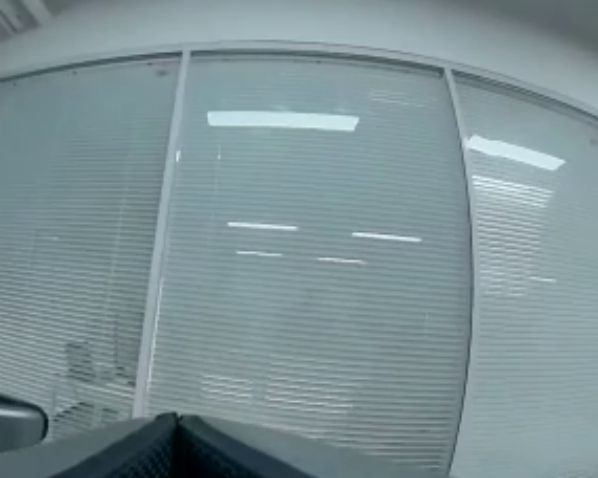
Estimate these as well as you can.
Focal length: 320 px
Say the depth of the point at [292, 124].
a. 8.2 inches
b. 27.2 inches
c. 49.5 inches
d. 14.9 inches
c
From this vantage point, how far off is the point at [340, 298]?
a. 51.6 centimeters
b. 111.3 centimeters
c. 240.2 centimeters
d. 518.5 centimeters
b
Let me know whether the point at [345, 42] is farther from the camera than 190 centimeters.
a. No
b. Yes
a
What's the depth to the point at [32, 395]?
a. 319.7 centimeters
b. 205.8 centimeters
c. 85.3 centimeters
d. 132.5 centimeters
c
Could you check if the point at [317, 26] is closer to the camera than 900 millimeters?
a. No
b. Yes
a
